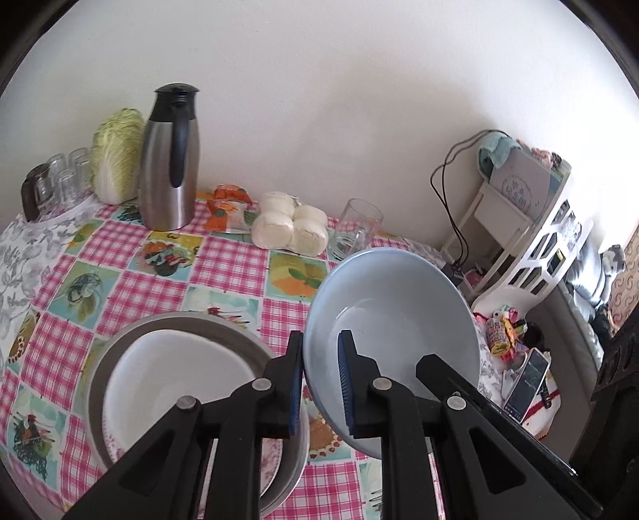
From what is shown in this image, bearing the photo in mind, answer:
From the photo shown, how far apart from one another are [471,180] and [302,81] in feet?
1.880

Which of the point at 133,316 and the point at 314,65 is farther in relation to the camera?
the point at 314,65

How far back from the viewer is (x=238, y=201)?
490 millimetres

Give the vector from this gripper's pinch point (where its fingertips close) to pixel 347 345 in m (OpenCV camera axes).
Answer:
(0.013, -0.005, -0.030)

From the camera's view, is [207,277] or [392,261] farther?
[207,277]

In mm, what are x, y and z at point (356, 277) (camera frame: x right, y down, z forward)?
(22, 2, 143)

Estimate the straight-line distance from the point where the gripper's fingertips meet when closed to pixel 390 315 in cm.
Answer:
5.3

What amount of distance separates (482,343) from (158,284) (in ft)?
2.335

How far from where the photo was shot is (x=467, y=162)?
0.576 meters

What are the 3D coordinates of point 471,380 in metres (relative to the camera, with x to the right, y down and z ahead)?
(0.099, 0.068, 0.125)

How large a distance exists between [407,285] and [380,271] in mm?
24

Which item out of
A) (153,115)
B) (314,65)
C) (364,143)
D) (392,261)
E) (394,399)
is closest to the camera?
(394,399)

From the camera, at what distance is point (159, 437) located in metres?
0.047

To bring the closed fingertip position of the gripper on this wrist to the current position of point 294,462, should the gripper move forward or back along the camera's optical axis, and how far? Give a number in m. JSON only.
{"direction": "forward", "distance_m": 0.084}

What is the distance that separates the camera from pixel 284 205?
1.534 ft

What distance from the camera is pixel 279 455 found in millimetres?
216

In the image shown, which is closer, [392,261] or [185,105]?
[392,261]

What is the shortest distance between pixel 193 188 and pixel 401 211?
574mm

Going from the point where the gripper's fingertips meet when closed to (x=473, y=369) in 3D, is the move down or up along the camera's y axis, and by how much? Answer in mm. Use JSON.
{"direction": "down", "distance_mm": 26}

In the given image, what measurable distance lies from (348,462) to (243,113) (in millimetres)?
674

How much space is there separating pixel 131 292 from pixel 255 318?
8.30 inches

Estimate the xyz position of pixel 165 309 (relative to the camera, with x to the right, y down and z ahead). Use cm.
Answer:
(-22.9, 5.1, 31.3)

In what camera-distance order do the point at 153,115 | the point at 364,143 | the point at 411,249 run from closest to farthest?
the point at 153,115 < the point at 364,143 < the point at 411,249

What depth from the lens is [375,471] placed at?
259 mm

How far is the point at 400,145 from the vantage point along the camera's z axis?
54.2 cm

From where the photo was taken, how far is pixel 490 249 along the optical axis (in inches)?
33.47

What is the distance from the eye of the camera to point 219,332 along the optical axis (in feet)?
0.881
